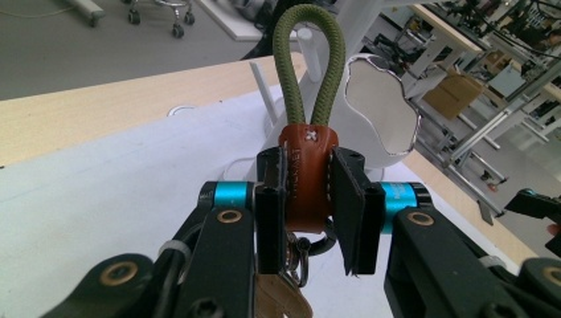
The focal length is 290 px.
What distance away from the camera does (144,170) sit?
0.234 metres

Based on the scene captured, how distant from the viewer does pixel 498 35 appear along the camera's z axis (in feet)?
5.064

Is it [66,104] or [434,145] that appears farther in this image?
[434,145]

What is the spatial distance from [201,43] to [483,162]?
2.237 m

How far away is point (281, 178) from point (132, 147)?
0.203 metres

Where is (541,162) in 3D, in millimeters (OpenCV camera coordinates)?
(3051, 53, 3304)

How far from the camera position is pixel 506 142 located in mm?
3209

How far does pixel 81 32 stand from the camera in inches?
48.53

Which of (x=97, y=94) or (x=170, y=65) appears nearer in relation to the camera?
(x=97, y=94)

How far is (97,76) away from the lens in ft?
3.642

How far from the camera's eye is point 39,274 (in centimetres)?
16.1

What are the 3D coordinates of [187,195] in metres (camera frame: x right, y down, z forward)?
(-0.076, 0.031, 0.236)

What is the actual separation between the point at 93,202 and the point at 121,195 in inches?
0.71

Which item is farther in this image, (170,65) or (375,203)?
(170,65)

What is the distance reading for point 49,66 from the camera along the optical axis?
3.398ft

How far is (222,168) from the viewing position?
272 mm

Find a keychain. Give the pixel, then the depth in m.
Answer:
[307,179], 0.099 m

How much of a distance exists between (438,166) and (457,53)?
0.988 metres
